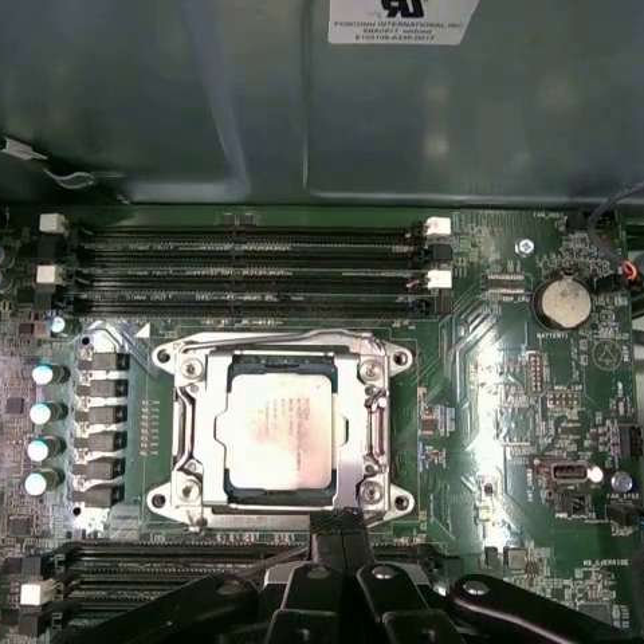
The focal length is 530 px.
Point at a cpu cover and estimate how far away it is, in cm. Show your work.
Position in the image: (366, 430)
Opposite edges: (279, 335), (281, 514)
Apparent size = √((281 - 279)² + (514 - 335)²) = 179 px
Physical size ≈ 6.8 cm
Distance from the camera = focal length × physical size / apparent size = 530 × 6.8 / 179 = 20.1 cm
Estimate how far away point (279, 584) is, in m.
0.110
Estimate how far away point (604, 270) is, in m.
0.219
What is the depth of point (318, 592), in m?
0.101
